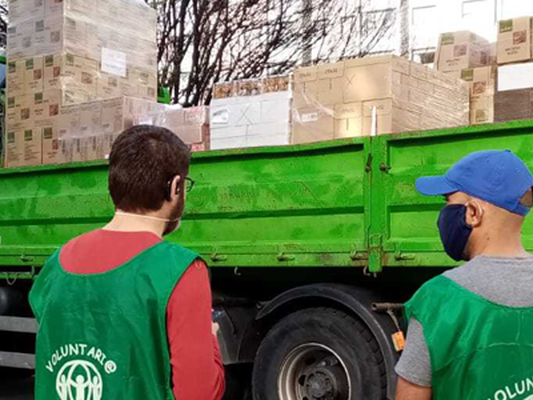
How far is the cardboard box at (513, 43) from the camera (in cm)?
565.2
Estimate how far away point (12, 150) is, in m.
7.39
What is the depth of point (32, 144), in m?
7.25
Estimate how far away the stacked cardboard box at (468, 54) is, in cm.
614.8
